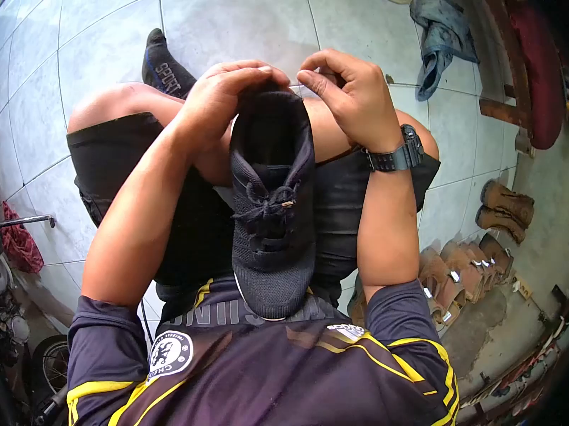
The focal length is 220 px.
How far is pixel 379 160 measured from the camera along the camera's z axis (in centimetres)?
22.5

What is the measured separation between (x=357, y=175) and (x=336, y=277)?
0.183 m

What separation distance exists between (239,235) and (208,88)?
6.44 inches

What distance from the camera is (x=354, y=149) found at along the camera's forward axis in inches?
11.87

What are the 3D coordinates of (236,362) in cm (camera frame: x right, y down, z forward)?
(-4.1, 13.9, 16.6)

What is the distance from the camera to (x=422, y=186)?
305 millimetres

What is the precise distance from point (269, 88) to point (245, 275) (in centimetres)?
22.5

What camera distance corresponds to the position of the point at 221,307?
258 mm

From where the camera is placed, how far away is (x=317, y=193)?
0.326 m

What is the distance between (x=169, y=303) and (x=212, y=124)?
11.39 inches

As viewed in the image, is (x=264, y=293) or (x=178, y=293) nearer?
(x=264, y=293)

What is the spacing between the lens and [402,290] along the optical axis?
273 millimetres

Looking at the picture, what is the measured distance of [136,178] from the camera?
185 millimetres

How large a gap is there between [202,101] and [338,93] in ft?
0.445

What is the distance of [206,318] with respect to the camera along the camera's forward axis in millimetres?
240

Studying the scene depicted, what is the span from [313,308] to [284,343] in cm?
7.9

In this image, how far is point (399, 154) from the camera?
0.207 metres

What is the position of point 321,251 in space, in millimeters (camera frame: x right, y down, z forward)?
(57, 59, 334)

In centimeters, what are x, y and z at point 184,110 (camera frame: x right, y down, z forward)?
(-9.7, -10.1, 18.3)
